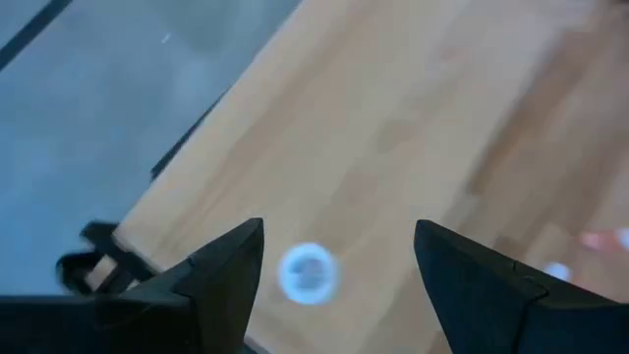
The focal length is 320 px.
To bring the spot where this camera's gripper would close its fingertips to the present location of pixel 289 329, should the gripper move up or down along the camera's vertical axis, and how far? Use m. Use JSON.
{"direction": "down", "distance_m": 0.088}

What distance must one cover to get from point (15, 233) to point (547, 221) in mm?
1647

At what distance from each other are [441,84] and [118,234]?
277mm

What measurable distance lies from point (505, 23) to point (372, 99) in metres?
0.135

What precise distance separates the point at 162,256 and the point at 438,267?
0.682 feet

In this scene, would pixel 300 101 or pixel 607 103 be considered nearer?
pixel 300 101

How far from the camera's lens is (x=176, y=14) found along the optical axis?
1356 mm

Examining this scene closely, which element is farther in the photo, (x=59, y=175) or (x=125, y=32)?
(x=125, y=32)

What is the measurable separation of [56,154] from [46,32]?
0.540 meters

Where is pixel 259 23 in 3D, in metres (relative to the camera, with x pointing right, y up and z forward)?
(-0.244, 0.673, 1.358)

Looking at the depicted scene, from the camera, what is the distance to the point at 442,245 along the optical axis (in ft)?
0.287

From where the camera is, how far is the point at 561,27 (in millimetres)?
441

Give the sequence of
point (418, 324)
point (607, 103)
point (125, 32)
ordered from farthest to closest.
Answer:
point (125, 32) → point (607, 103) → point (418, 324)

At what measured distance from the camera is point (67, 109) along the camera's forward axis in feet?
4.186

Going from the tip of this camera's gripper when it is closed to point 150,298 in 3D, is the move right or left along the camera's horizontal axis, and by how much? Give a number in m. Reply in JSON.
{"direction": "left", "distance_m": 0.039}

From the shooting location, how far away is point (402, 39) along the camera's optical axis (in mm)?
264

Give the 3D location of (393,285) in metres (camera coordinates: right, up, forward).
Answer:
(0.056, -0.077, 0.232)

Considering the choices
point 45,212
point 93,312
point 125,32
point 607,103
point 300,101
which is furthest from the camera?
point 125,32

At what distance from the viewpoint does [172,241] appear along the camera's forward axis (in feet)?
0.770

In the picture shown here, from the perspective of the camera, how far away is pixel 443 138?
0.251m

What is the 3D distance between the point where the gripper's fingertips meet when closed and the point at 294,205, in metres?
0.135

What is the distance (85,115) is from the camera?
50.13 inches

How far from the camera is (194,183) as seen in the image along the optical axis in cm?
24.4

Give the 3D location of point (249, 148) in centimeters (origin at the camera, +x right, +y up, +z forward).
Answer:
(-5.3, 2.4, 25.0)

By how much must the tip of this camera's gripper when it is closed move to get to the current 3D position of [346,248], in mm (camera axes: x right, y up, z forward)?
(12, -32, 128)

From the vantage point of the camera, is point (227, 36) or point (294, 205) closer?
point (294, 205)

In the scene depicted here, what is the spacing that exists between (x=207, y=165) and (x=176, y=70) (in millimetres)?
1257
